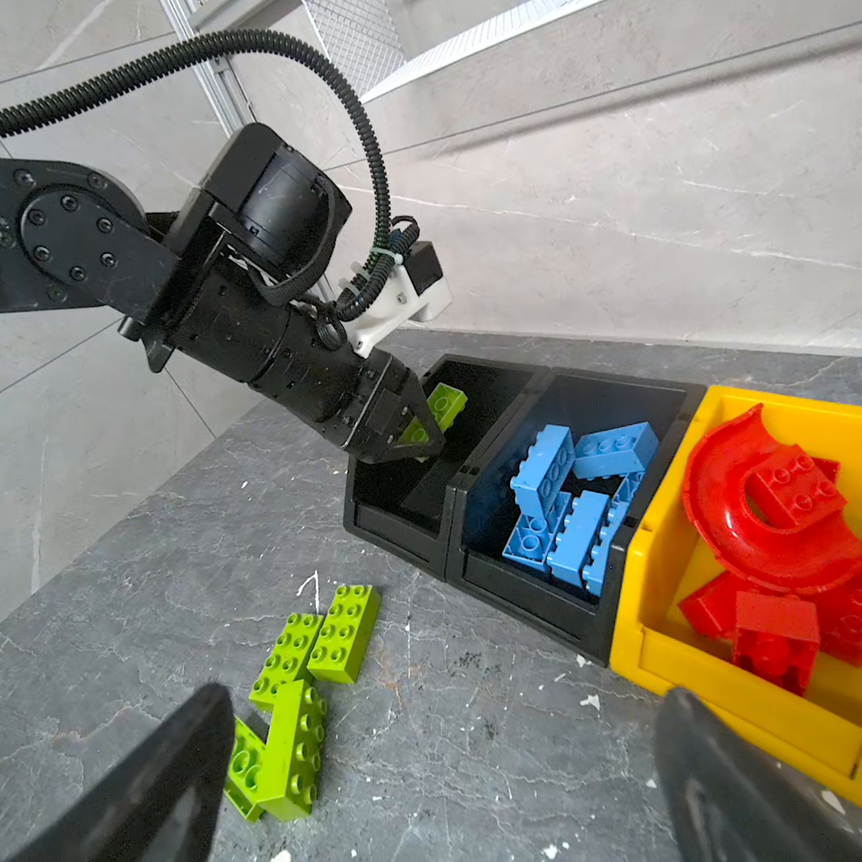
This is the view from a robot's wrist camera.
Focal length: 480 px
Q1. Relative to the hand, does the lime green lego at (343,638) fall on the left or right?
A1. left

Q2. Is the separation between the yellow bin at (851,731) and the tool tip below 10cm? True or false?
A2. false

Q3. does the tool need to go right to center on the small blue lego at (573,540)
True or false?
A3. true

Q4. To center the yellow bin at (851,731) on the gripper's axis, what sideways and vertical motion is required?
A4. right: 173mm; down: 109mm

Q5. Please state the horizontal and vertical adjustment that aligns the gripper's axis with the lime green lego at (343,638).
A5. left: 70mm; down: 195mm

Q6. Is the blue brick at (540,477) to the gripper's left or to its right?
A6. right

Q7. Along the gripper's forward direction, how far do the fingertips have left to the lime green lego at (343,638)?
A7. 187mm

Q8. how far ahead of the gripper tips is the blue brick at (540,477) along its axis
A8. 231mm

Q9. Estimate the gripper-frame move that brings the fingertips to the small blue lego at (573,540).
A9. right: 90mm; down: 121mm; forward: 197mm

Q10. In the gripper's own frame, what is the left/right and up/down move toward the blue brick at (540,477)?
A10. right: 71mm; down: 95mm

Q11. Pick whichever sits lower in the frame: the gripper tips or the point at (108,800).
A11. the point at (108,800)

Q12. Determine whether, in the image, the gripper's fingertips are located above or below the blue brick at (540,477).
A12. below

